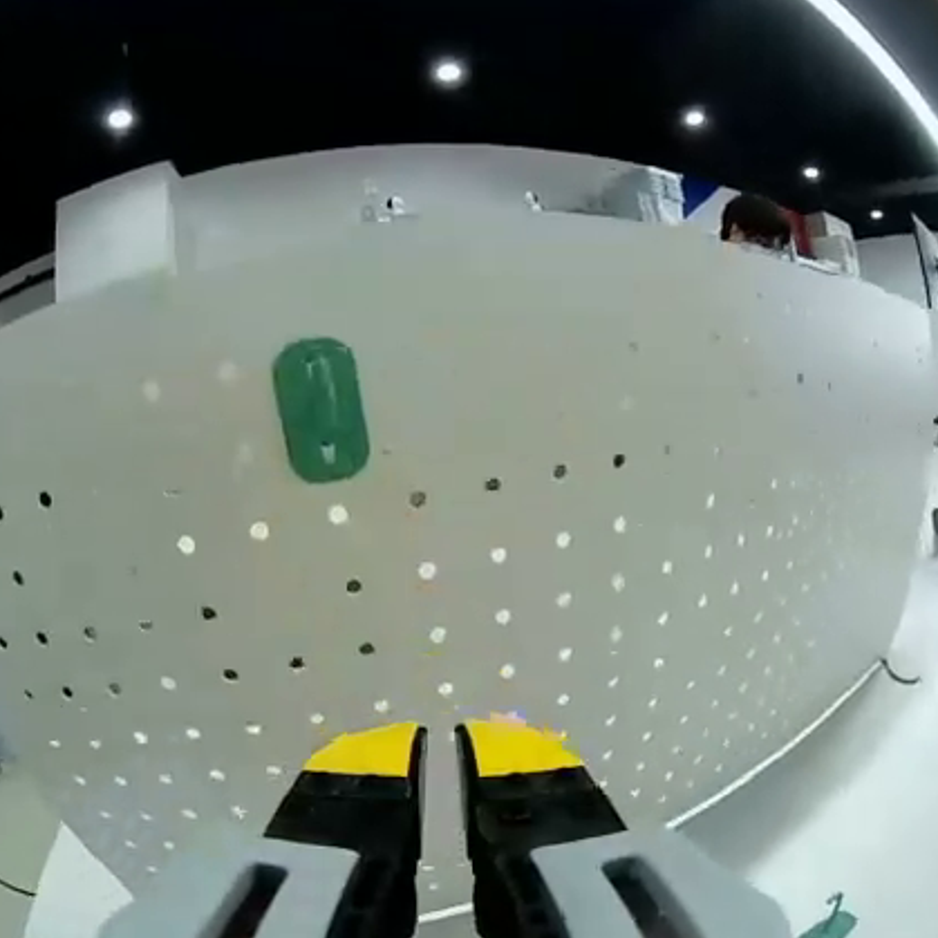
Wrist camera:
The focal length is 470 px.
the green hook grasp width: 3 cm
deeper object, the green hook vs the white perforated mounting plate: The white perforated mounting plate
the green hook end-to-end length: 4 cm
